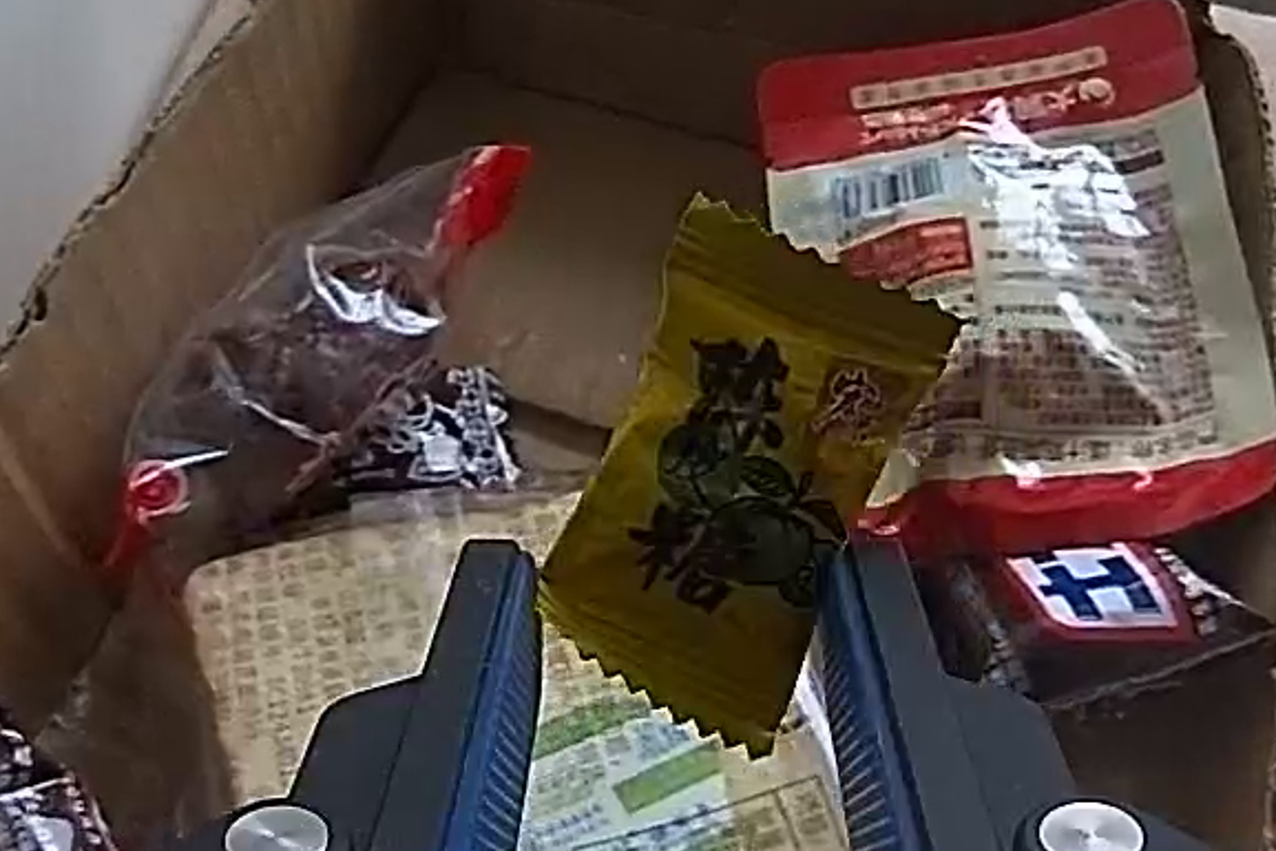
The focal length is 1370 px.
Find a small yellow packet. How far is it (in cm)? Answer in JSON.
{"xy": [788, 370], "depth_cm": 10.8}
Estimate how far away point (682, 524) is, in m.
0.109
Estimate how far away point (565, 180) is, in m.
0.268
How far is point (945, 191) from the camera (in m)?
0.212
